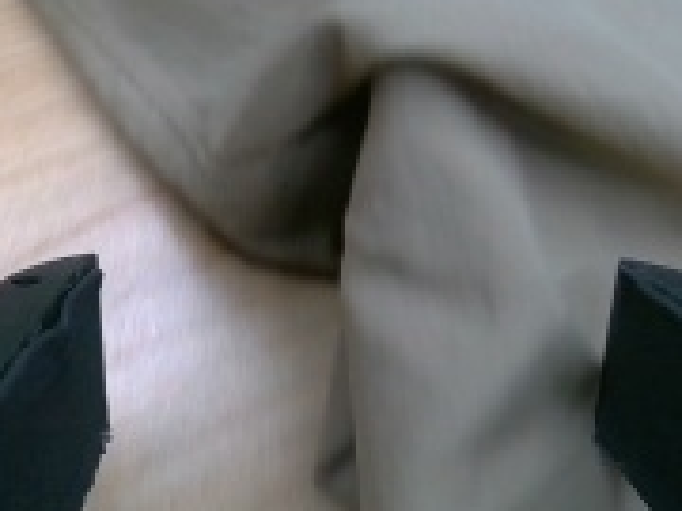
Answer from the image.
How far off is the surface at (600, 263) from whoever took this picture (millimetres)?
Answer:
~127 millimetres
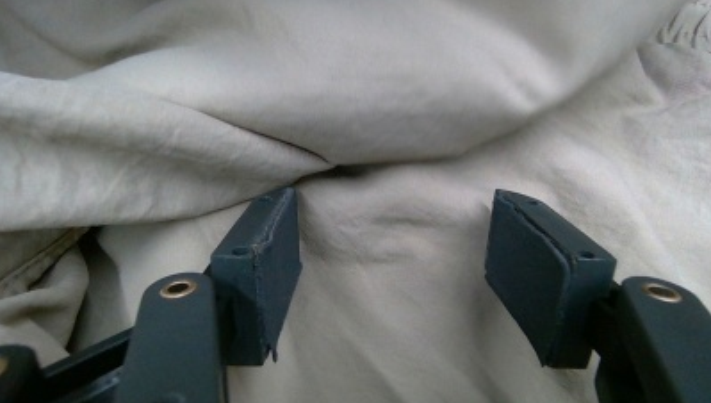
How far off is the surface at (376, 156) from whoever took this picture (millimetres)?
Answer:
~120 millimetres
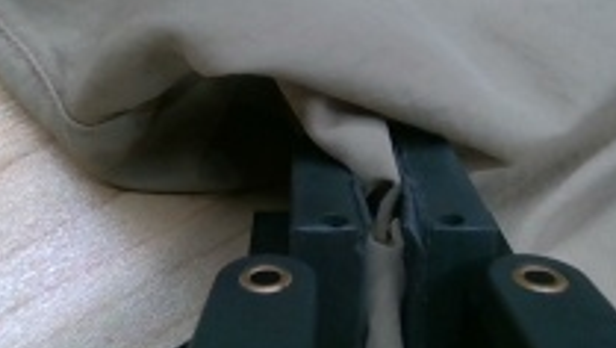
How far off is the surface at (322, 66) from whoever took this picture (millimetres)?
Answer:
~89 millimetres
